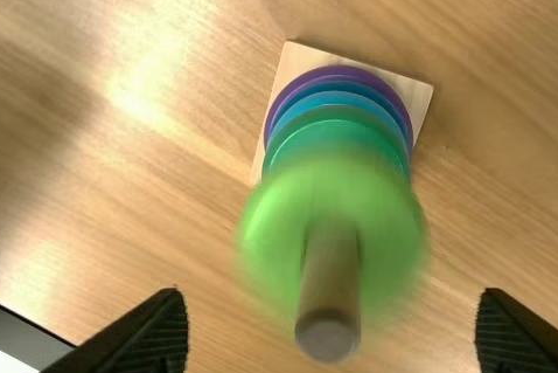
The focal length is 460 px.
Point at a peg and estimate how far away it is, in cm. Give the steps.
Pixel: (332, 292)
Edges: (300, 292), (360, 292)
Apparent span = 360 - 300 = 60 px
Real span ~ 1.3 cm
Depth = focal length * real span / apparent span = 460 * 1.3 / 60 = 10.0 cm
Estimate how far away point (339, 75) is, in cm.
21.9
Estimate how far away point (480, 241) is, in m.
0.288
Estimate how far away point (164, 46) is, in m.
0.259
